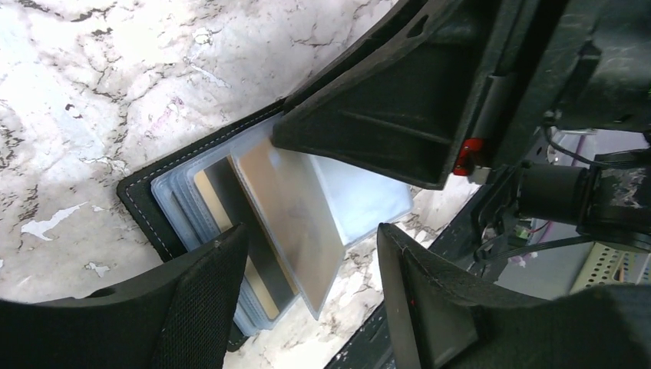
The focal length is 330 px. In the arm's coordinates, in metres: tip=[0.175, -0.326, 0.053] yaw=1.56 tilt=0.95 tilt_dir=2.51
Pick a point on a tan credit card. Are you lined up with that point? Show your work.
Tan credit card: at (276, 173)
Where the gripper would land if lowered straight down: (284, 220)
Error right in the image ≈ -0.001 m
Error up in the image ≈ 0.024 m
Image right, in the arm's axes = (cos(yaw), sin(yaw)) = (cos(1.56), sin(1.56)) = (0.011, 1.000)
Image up, in the arm's axes = (-sin(yaw), cos(yaw)) = (-1.000, 0.011)
Move = error right × image right + error up × image up = -0.001 × (0.011, 1.000) + 0.024 × (-1.000, 0.011) = (-0.024, -0.001) m
New position = tip + move = (0.175, -0.326) + (-0.024, -0.001) = (0.151, -0.327) m
Length of the move = √((-0.024)² + (-0.001)²) = 0.024 m
Lined up (within 0.02 m)? 0.024 ≥ 0.02, so no
